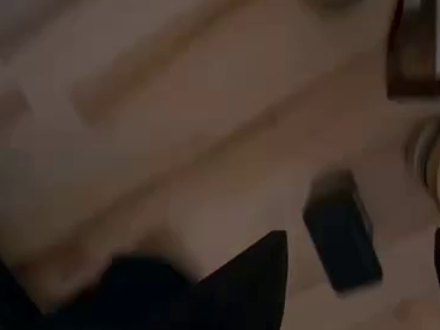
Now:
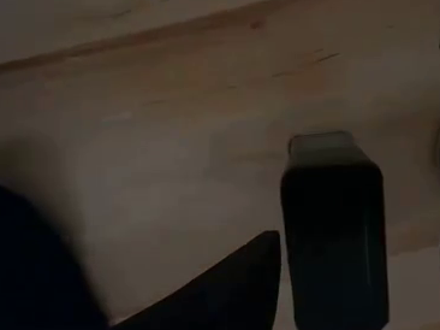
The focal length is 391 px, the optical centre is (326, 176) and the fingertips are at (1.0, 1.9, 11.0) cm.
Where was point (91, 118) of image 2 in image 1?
[194, 205]
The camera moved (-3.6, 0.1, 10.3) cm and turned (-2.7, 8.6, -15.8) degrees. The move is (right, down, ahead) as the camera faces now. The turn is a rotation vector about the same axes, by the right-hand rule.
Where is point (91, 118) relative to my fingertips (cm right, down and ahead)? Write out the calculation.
Match in image 1: (194, 205)
Lens distortion: small
Corrected for the turn = (194, 205) rotated by (2.7, -8.6, 15.8) degrees = (125, 140)
Disparity in x = 125 - 91 = 34 px
Pixels from centre = 125 - 326 = -201 px
Depth = (focal length * move right - pixels from centre * move ahead) / disparity = (391 * (-3.6) - (-201) * 10.3) / 34 = (-1407.6 - (-2070.3)) / 34 = 662.7 / 34 = 19.5 cm
Right of the camera = (x - centre x) * depth / focal length = (91 - 326) * 19.5 / 391 = -11.7 cm
Down from the camera = (y - centre y) * depth / focal length = (118 - 176) * 19.5 / 391 = -2.9 cm
From the fingertips = (right, down, depth) - fingertips = (-11.7, -2.9, 19.5) - (1.0, 1.9, 11.0) = (-12.7, -4.8, 8.5) cm
If I closed now, would that point be between the fingertips? no
